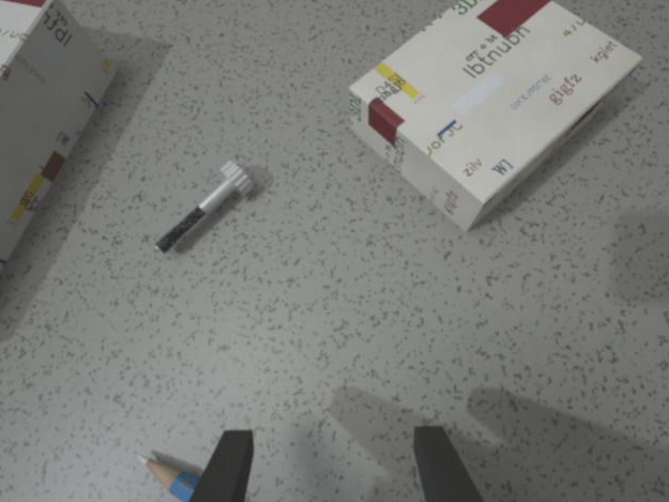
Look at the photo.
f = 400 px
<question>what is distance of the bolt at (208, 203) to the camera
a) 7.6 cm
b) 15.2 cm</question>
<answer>b</answer>
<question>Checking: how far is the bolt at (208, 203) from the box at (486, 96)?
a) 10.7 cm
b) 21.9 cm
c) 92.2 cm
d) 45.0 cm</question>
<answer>a</answer>
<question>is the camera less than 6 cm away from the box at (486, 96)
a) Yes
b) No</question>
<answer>b</answer>
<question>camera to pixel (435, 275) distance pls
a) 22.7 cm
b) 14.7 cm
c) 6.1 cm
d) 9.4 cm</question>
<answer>b</answer>
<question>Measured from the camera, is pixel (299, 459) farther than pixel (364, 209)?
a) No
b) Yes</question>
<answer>a</answer>
